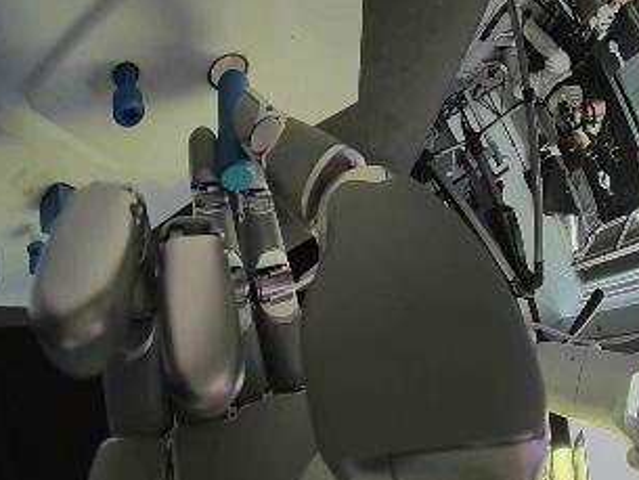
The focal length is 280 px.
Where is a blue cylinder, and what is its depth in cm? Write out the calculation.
Pixel: (126, 101)
Edges: (128, 63), (128, 126)
Size in pixels = 126 − 63 = 63 px
Real size ≈ 2.3 cm
Distance from the camera = focal length × real size / size in pixels = 280 × 2.3 / 63 = 10.2 cm
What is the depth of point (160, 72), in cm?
11.3
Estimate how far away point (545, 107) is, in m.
1.75
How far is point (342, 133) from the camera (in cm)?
28.4
